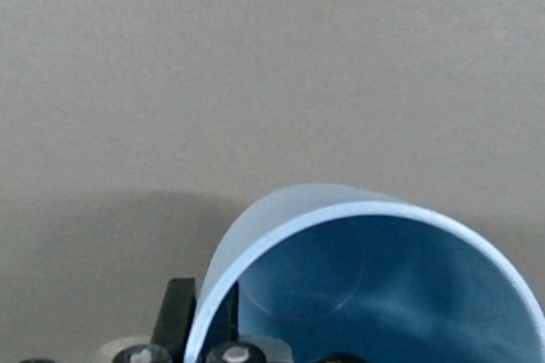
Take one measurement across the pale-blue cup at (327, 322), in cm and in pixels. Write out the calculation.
True size: about 7.9 cm
Edges: (193, 326), (543, 318)
Size in the image = sqrt((543 - 193)^2 + (326 - 318)^2) = 350 px
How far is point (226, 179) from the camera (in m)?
0.275
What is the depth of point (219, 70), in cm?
27.2
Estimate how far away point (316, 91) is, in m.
0.275
